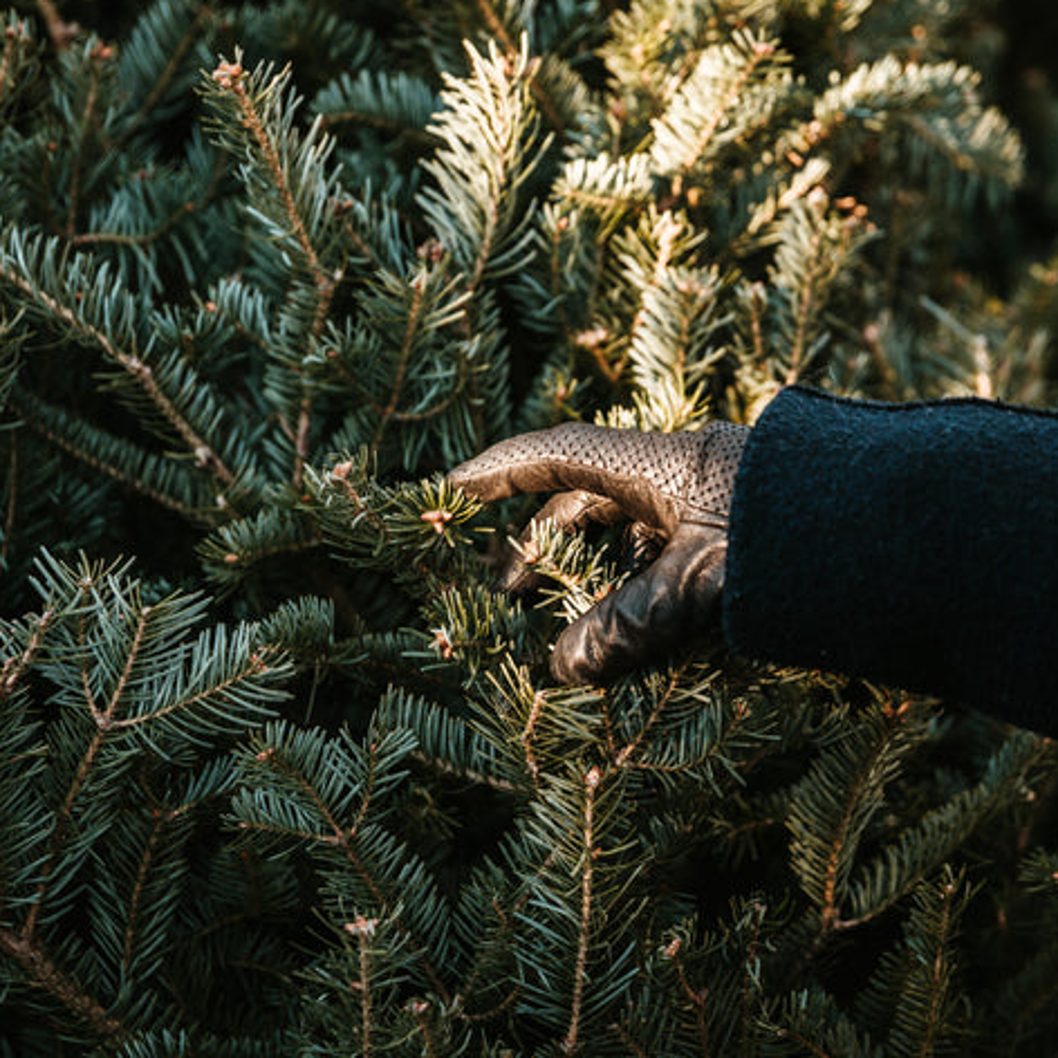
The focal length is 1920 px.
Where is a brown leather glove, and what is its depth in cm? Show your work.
Position in the image: (639, 496)
Edge pixels: (574, 427), (680, 646)
Size in the image = √((680 - 574)² + (646 - 427)²) = 243 px
Real size ≈ 11.0 cm
Depth = focal length × real size / size in the image = 1920 × 11.0 / 243 = 86.9 cm
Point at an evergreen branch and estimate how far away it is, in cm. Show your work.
Position in the image: (290, 223)
Edge pixels: (240, 66), (303, 465)
Size in the image = √((303 - 240)² + (465 - 66)²) = 404 px
Real size ≈ 19.0 cm
Depth = focal length × real size / size in the image = 1920 × 19.0 / 404 = 90.3 cm
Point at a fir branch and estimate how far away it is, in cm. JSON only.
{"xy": [57, 303], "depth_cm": 89.7}
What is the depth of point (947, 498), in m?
0.811
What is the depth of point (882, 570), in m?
0.815
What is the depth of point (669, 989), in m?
0.847
